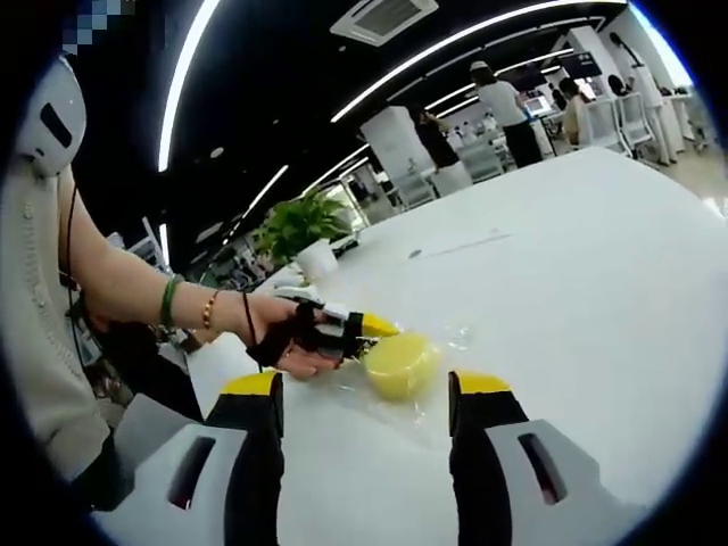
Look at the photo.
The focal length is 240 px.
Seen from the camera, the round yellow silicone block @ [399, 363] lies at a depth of 0.7 ft.
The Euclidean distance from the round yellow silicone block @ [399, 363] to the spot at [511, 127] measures 9.1 ft.
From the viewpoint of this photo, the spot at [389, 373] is 0.7 ft away.
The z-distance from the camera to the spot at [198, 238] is 16.1 ft.
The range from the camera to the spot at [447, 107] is 15.7 ft.
